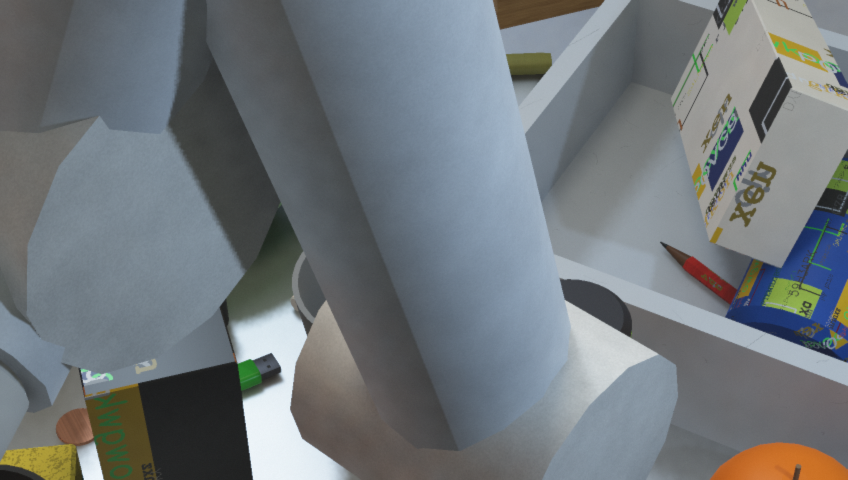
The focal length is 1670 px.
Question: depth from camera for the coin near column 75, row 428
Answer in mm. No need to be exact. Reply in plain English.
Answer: About 869 mm.

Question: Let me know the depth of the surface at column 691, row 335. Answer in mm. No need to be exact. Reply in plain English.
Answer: 819 mm from the camera.

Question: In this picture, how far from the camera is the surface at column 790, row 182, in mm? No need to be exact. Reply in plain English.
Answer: About 813 mm from the camera.

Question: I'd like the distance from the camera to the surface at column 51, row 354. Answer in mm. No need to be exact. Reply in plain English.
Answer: Close to 446 mm.

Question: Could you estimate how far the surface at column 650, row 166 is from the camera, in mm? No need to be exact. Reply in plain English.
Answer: Estimated at 1009 mm.

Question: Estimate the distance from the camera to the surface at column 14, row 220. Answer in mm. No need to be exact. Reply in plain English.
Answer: The surface at column 14, row 220 sits about 423 mm away.

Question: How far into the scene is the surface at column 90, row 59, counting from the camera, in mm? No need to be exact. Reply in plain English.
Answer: Roughly 400 mm.

